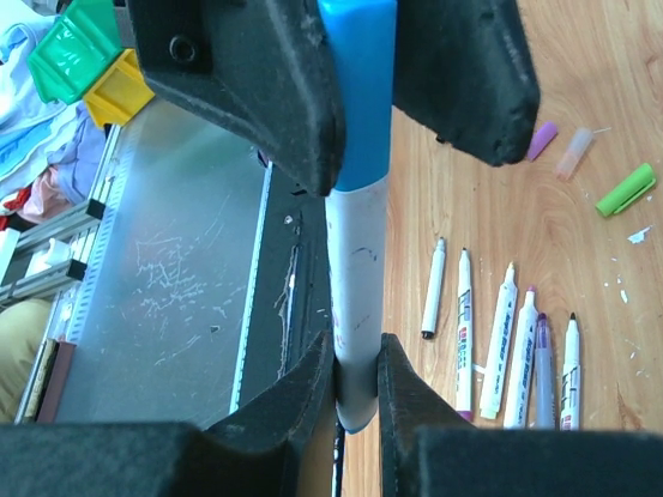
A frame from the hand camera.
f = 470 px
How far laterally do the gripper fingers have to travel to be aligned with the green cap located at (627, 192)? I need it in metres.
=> right: 0.171 meters
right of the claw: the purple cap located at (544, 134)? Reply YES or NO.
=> YES
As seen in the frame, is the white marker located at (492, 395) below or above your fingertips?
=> below
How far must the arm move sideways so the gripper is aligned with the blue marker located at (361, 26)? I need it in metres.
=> right: 0.004 meters
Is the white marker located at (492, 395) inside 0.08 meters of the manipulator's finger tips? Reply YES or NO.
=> NO
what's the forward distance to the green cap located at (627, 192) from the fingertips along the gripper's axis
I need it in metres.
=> about 0.165 meters
